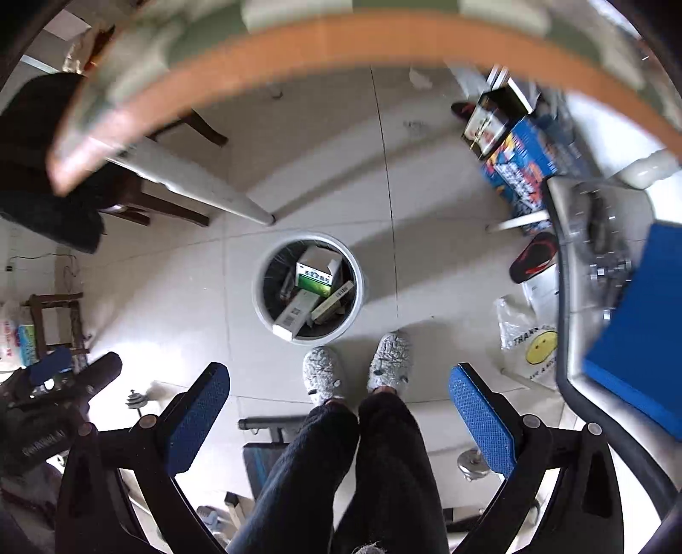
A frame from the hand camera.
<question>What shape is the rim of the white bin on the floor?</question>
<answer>The rim of the bin is round.</answer>
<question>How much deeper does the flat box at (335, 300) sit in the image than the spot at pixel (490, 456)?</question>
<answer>By about 54.7cm.</answer>
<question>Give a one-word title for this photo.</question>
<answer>Clutter</answer>
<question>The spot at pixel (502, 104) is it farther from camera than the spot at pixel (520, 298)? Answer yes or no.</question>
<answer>no</answer>
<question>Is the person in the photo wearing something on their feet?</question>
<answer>Yes, the person is wearing light grey speckled footwear.</answer>
